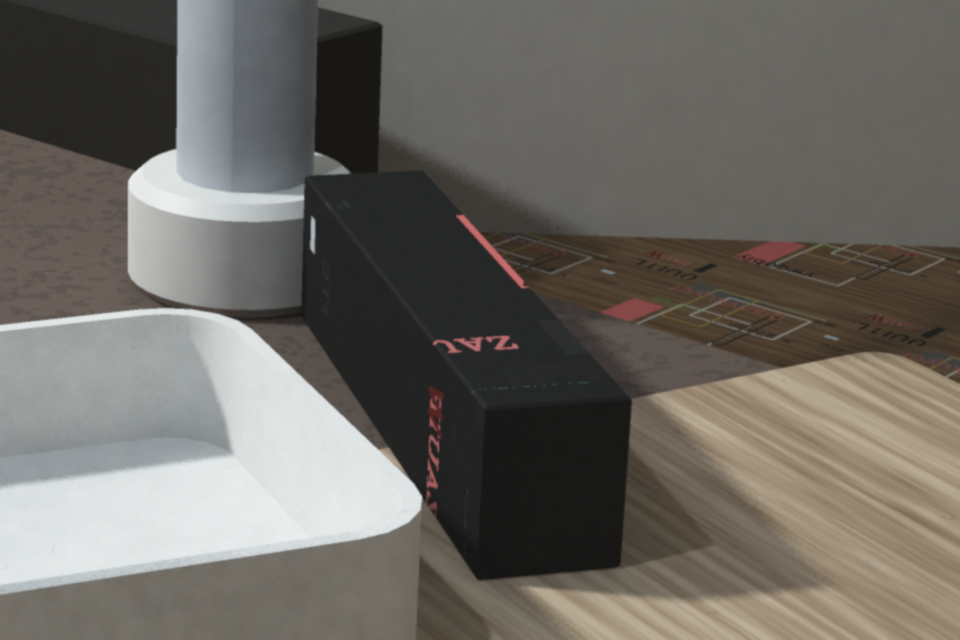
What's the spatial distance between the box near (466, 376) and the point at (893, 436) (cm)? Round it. 15 cm
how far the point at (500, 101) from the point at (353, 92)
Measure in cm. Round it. 49 cm
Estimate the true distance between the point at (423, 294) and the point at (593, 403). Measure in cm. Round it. 8 cm
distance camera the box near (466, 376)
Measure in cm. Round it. 64 cm
